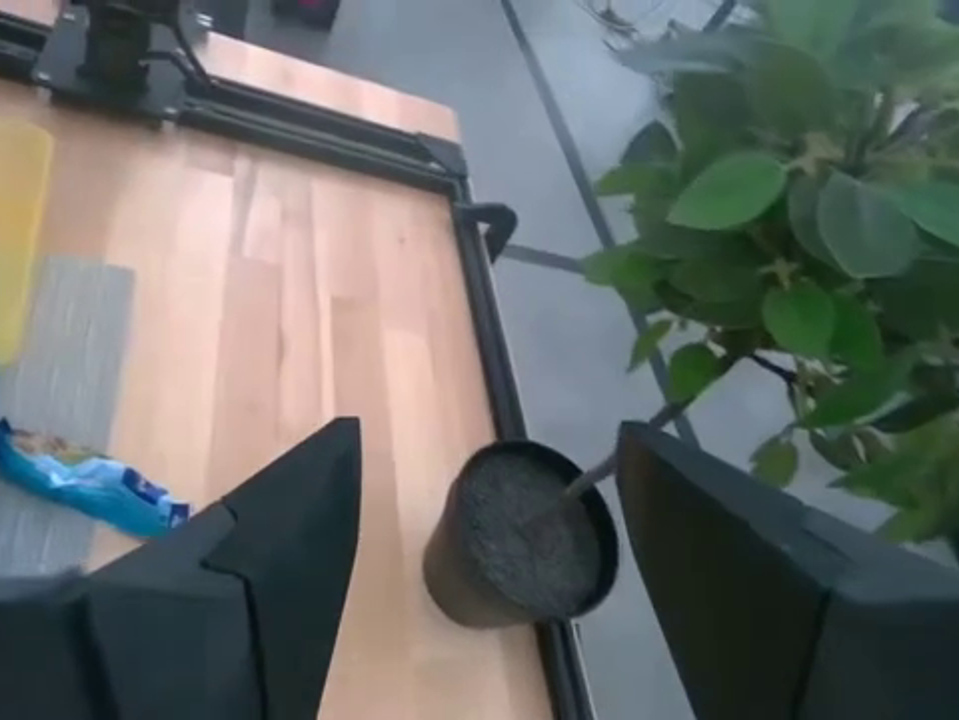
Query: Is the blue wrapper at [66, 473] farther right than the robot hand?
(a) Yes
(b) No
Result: b
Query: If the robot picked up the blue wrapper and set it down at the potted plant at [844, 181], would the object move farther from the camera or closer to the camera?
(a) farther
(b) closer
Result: b
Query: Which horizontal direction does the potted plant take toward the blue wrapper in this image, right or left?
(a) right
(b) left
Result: b
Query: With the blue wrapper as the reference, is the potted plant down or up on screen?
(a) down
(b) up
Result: b
